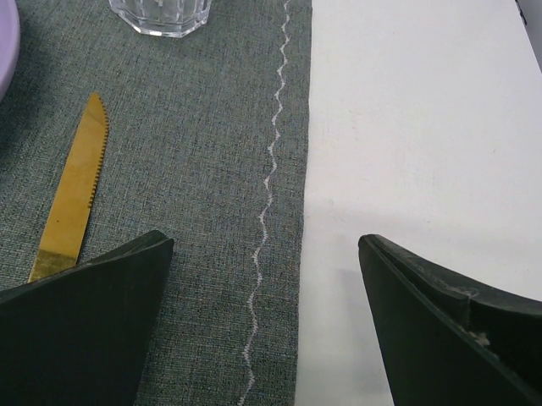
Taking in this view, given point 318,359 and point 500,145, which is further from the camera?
point 500,145

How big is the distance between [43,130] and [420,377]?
7.76 inches

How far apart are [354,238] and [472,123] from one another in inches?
6.81

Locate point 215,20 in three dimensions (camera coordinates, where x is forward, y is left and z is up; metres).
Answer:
(0.241, 0.039, 0.131)

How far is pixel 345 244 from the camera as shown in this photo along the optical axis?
0.641 ft

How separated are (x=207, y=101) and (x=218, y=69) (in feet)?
0.098

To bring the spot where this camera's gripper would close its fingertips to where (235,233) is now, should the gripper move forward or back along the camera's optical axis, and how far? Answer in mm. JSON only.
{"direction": "forward", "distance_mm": 29}

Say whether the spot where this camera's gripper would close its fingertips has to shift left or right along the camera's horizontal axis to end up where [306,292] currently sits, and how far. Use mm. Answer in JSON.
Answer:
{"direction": "right", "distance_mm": 23}

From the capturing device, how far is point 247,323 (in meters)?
0.161

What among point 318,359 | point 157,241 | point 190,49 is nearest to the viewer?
point 157,241

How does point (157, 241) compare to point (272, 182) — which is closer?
point (157, 241)

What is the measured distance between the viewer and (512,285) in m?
0.219

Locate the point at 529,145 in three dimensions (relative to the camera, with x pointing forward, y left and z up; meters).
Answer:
(0.292, -0.232, 0.049)

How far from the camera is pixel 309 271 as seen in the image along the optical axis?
0.597ft

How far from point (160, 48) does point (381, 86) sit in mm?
170

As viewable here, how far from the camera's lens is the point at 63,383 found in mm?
74

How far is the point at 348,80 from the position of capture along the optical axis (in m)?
0.257

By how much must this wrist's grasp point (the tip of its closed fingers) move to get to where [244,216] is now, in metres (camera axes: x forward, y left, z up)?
(0.034, 0.011, 0.009)

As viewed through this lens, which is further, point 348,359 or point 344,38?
point 344,38

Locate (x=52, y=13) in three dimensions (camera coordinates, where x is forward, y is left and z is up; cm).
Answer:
(20.3, 13.4, 11.6)

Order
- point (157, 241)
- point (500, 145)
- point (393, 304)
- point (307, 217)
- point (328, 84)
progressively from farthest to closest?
point (500, 145) > point (328, 84) > point (307, 217) > point (157, 241) > point (393, 304)

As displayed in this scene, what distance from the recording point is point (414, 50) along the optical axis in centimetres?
30.2

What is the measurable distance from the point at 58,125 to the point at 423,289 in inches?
7.34

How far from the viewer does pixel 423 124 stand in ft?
0.857

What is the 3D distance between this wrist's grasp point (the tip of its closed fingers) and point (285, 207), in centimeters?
4.7

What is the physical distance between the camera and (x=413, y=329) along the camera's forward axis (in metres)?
0.095

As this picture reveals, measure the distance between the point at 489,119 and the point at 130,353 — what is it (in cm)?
32.4
